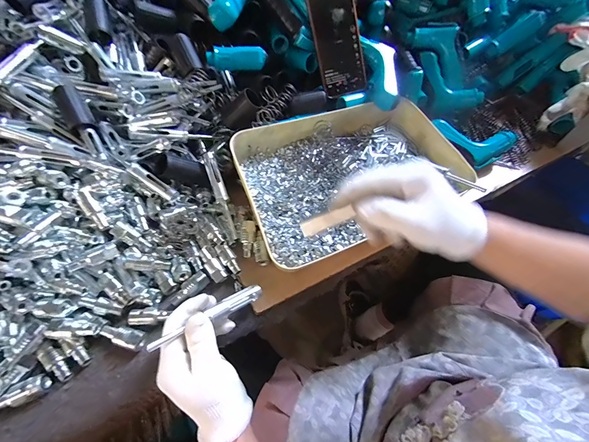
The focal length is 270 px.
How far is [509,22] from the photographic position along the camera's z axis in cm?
50.6

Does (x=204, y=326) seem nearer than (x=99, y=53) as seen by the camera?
Yes

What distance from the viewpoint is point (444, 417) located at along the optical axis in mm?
247

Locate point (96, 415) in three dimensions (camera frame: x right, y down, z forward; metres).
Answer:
(-0.221, 0.217, 0.303)

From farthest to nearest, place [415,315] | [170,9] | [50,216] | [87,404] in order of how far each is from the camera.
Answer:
[415,315] > [170,9] > [50,216] > [87,404]

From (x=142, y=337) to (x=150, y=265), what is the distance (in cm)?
8.8

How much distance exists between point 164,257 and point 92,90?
265 mm

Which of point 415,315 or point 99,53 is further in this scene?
point 415,315

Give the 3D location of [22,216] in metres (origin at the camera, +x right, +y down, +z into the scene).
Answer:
(-0.326, -0.005, 0.326)

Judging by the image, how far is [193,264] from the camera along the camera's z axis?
37.5 centimetres

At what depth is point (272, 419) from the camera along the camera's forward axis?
40.0 centimetres

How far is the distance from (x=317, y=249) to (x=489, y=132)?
415 millimetres

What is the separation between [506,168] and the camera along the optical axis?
46.8cm

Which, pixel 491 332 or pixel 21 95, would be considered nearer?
pixel 21 95

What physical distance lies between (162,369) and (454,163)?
0.473 meters

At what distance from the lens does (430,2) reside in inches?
20.14

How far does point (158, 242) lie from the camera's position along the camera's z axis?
14.89 inches

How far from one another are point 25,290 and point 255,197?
0.988ft

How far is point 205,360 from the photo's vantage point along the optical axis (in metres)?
0.266

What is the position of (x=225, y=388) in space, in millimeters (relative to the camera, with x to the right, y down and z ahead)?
(-67, 164, 266)

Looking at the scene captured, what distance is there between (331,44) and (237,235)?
13.18 inches

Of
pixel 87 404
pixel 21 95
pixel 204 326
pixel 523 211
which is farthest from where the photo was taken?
pixel 523 211

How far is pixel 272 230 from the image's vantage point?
353mm
